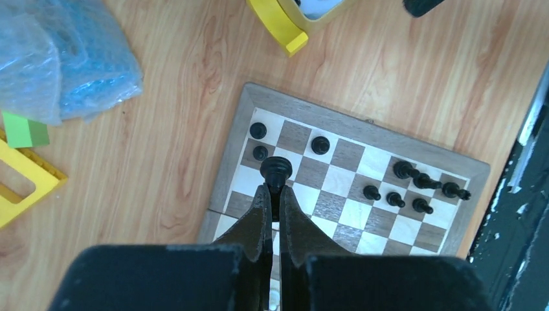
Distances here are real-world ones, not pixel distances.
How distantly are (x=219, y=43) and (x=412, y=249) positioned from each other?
317mm

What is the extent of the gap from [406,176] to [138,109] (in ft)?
1.00

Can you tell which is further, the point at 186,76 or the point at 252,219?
the point at 186,76

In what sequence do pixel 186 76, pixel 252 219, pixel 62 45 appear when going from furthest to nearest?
pixel 186 76
pixel 62 45
pixel 252 219

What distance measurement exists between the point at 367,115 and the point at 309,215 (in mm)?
132

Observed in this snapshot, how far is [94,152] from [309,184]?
0.25 meters

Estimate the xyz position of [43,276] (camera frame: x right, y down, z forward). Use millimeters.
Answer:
(-289, 145, 340)

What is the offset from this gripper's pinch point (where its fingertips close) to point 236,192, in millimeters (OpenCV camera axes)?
(-45, 20, 156)

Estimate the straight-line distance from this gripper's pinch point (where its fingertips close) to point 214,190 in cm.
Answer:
17.0

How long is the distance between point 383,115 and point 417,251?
16.2 centimetres

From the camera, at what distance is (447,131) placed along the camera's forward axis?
1.074ft

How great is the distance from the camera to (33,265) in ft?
1.11

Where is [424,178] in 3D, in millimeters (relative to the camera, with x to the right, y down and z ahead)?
(154, 22, 296)

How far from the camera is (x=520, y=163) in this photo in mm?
335

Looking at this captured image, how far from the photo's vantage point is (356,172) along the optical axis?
30.6 centimetres

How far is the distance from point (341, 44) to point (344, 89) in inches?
1.96

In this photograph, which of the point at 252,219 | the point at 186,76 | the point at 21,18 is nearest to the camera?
the point at 252,219

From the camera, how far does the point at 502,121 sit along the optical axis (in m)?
0.33

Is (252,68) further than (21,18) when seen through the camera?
Yes

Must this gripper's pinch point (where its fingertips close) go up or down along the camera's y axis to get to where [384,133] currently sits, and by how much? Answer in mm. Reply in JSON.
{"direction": "up", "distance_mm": 44}

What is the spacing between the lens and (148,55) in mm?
307

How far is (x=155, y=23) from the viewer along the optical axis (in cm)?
30.3

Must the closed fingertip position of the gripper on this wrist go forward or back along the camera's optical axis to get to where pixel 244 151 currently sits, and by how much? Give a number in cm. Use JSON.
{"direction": "forward", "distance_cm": 15.0}

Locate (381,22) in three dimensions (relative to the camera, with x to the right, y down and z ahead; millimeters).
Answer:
(113, -151, 308)

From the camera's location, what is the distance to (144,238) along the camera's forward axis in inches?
13.25

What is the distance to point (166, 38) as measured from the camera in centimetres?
30.5
